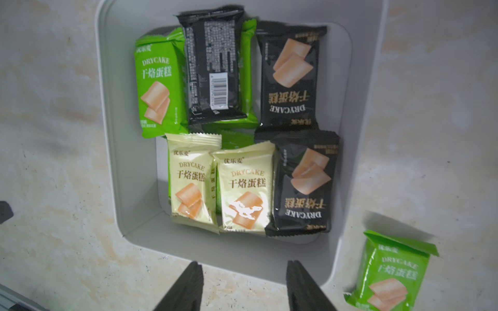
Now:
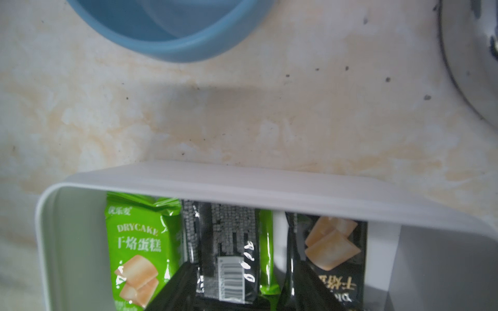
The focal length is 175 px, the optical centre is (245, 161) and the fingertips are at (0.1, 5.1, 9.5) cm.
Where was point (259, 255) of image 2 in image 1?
[238, 74]
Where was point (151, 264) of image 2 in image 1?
[165, 86]
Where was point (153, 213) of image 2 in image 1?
[166, 45]
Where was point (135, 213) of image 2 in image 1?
[153, 48]
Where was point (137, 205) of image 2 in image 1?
[155, 42]
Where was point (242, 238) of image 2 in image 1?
[226, 56]
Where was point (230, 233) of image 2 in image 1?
[218, 54]
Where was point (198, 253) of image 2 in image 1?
[195, 72]
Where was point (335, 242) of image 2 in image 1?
[294, 64]
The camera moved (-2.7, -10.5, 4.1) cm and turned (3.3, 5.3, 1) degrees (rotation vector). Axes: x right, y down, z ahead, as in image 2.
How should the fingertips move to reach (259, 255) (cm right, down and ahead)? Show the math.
In image 1: (238, 74)
Lens distortion: small, but non-square pixels can throw off triangulation
Estimated depth ≈ 10.0 cm
Right of the camera ≈ 0.8 cm
Down from the camera ≈ 5.0 cm
Offset = (right, down, depth) - fingertips = (0.8, 5.0, 10.0) - (0.1, 5.1, 9.5) = (0.7, -0.1, 0.5) cm
Between the fingers? yes
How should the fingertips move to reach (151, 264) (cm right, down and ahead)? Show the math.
In image 1: (165, 86)
Lens distortion: small, but non-square pixels can throw off triangulation
Estimated depth ≈ 10.3 cm
Right of the camera ≈ -5.5 cm
Down from the camera ≈ 5.7 cm
Offset = (right, down, depth) - fingertips = (-5.5, 5.7, 10.3) - (0.1, 5.1, 9.5) = (-5.6, 0.6, 0.8) cm
Between the fingers? no
